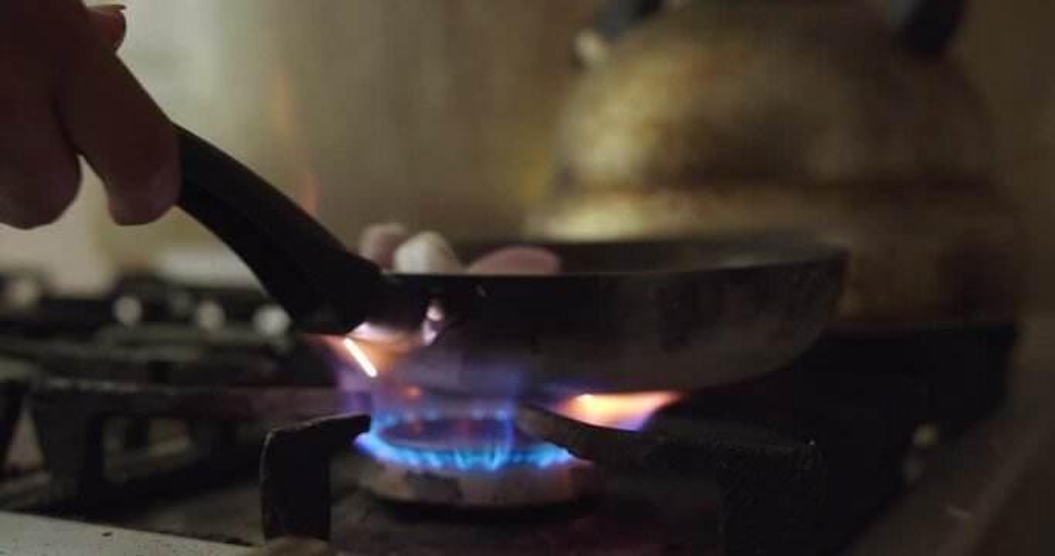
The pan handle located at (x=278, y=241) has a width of 3 cm.
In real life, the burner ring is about 10 cm long.
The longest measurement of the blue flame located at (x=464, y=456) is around 10 cm.
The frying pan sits 74 cm from the camera.
